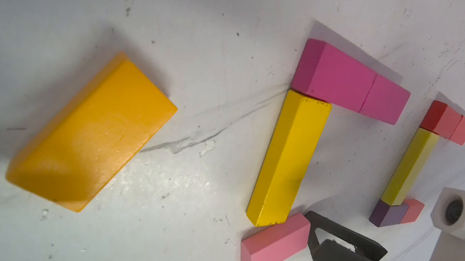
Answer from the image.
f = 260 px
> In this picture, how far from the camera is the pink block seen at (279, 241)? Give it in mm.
The camera is 205 millimetres from the pink block seen at (279, 241).
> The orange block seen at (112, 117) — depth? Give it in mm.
102 millimetres.
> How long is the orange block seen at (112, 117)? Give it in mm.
Probably 58 millimetres.
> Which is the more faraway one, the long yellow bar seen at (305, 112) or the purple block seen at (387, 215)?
That's the purple block.
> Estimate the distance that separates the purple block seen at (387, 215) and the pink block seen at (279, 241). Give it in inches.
Around 6.9 inches.
